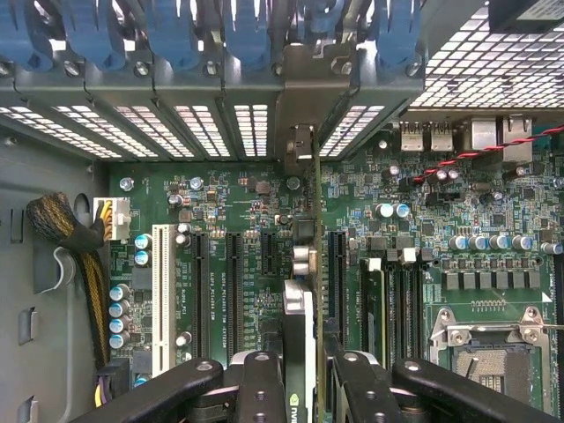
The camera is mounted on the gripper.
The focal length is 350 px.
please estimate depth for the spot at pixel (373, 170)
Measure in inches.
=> 8.5 in or so.
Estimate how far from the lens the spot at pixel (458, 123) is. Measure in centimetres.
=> 20.1 cm.
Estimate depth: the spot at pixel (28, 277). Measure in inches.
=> The camera is 5.9 in from the spot at pixel (28, 277).
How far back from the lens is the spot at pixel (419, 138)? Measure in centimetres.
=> 20.3 cm from the camera.
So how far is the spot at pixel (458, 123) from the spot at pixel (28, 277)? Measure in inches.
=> Roughly 9.2 in in a straight line.
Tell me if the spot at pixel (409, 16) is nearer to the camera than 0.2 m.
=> yes
